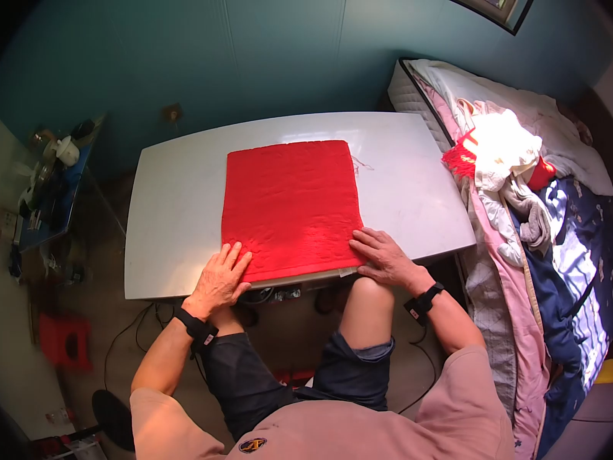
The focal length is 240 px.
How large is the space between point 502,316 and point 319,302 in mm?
649

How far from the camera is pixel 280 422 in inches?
11.62

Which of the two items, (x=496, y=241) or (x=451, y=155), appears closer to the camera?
(x=496, y=241)

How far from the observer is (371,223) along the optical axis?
0.55m

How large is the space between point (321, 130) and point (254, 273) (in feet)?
4.56

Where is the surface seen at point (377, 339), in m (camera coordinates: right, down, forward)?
(0.150, 0.232, 0.444)

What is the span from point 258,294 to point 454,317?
57.3 cm

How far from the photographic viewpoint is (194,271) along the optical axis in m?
0.49

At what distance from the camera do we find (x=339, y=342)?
18.65 inches

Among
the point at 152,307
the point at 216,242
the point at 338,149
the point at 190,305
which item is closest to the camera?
the point at 190,305

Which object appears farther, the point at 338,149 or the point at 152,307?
the point at 152,307

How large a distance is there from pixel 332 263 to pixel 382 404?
35.8 centimetres

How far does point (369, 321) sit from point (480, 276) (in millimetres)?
371

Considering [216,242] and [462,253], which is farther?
[462,253]

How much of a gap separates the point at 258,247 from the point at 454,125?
666 mm

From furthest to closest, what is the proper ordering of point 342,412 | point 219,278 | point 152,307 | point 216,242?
point 152,307 → point 216,242 → point 219,278 → point 342,412

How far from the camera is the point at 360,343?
0.44 meters

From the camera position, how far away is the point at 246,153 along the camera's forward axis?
0.59 meters

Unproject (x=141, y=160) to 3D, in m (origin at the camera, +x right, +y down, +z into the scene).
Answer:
(-0.538, -0.228, 0.602)

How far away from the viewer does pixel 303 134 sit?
1564mm

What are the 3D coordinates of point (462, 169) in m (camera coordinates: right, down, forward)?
(0.423, -0.169, 0.524)

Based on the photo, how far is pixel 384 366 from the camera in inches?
17.10

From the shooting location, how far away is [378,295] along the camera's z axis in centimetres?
46.4
